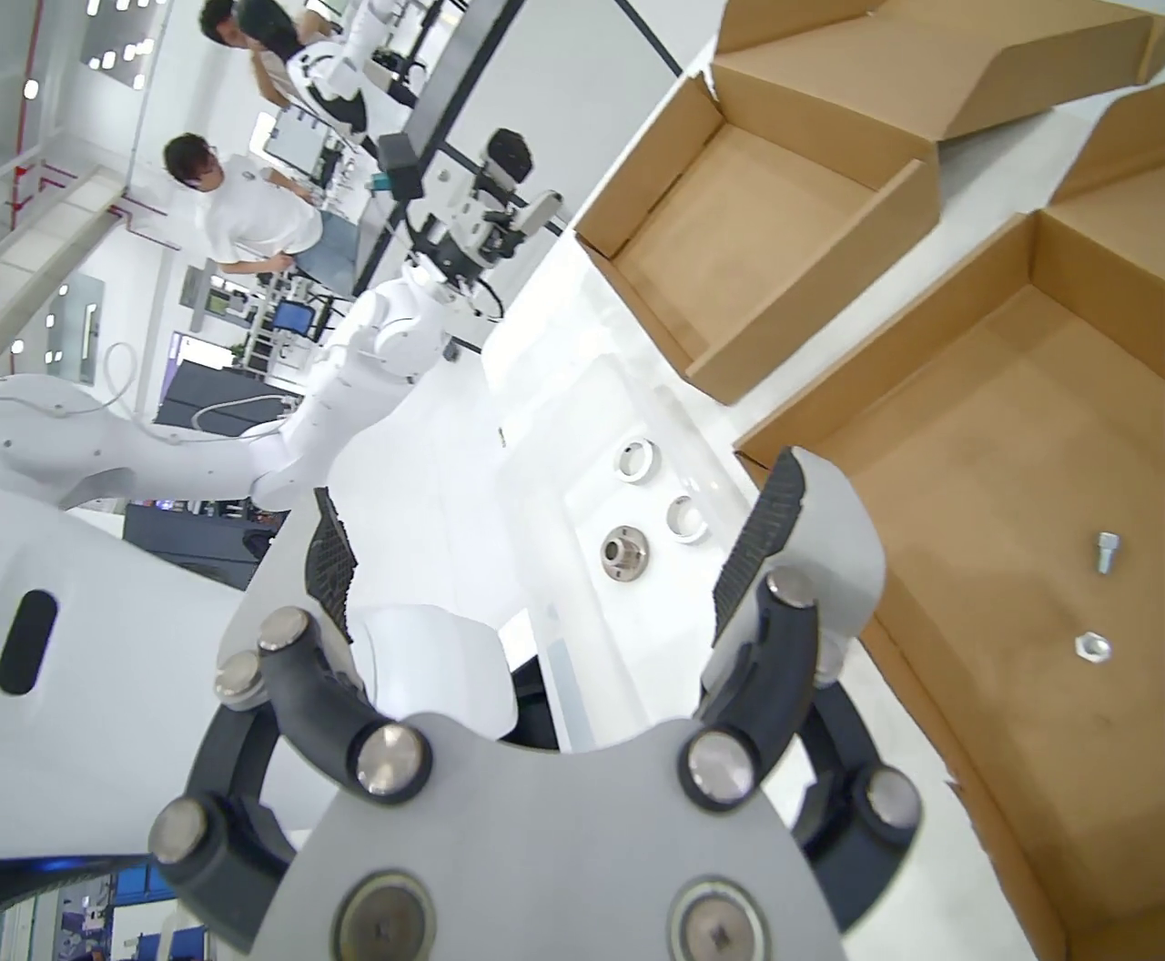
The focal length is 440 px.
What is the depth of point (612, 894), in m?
0.05
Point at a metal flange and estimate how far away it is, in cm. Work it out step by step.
Pixel: (625, 553)
Edge pixels: (625, 526), (625, 581)
Size in the image = 581 - 526 = 55 px
Actual size ≈ 5.5 cm
Depth = focal length × actual size / size in the image = 440 × 5.5 / 55 = 44.0 cm
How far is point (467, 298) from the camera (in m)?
0.48
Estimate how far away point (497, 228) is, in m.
0.44
